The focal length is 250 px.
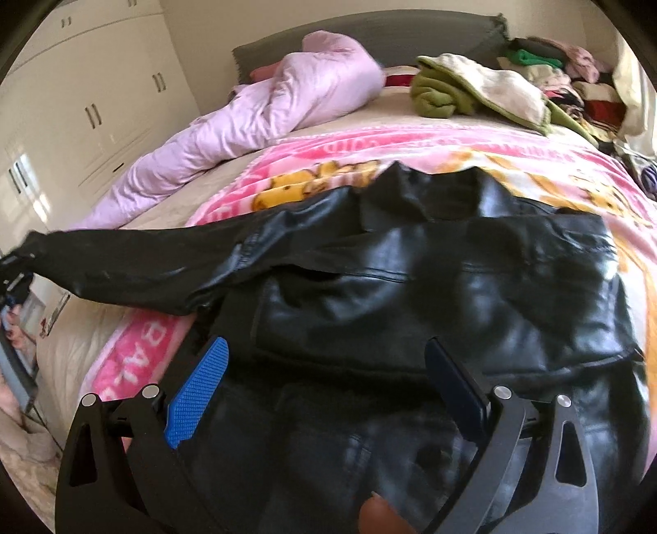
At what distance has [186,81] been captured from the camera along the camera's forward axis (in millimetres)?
1785

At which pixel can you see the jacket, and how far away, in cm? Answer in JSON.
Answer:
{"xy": [431, 287], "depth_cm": 19.7}

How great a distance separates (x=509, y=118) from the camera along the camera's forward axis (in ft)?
1.737

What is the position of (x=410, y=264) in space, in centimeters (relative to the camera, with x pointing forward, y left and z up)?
(21.2, -7.3, 0.4)

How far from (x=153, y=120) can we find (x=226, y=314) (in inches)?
97.23

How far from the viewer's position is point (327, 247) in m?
0.224

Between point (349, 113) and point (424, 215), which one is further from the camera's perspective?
point (349, 113)

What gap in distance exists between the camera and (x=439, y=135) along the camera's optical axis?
45.4cm

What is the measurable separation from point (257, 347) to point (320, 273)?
7.7 centimetres

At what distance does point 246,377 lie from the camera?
18.6cm

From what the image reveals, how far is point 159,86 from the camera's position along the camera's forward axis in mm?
1508

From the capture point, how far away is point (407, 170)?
1.073 ft

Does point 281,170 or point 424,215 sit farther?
point 281,170

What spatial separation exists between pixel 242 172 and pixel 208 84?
229.4 centimetres

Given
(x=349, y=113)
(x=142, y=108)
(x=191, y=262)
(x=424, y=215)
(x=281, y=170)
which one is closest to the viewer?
(x=424, y=215)

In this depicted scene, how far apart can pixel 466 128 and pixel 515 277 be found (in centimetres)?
49.4

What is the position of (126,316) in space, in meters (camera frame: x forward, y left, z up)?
(0.285, 0.299, -0.071)

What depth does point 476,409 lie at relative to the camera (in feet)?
0.202

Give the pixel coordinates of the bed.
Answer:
(74, 362)
